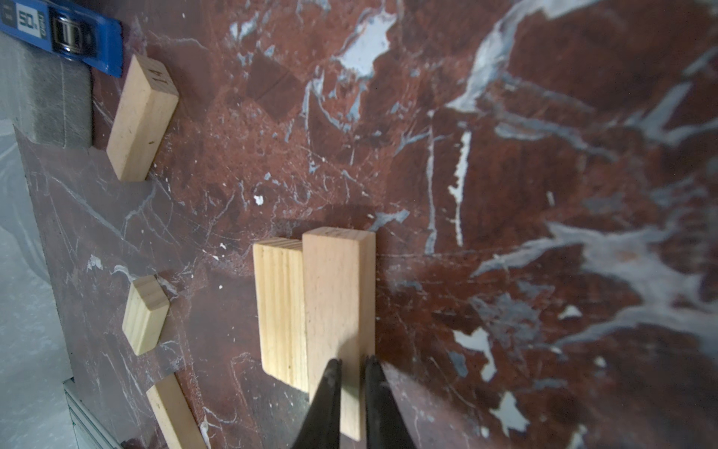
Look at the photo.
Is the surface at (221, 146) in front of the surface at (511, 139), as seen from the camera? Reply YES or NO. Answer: NO
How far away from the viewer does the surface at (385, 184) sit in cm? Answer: 9.2 cm from the camera.
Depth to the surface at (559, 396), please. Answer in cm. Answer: The surface at (559, 396) sits about 7.5 cm away.
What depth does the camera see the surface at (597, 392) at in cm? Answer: It's 7.0 cm away.
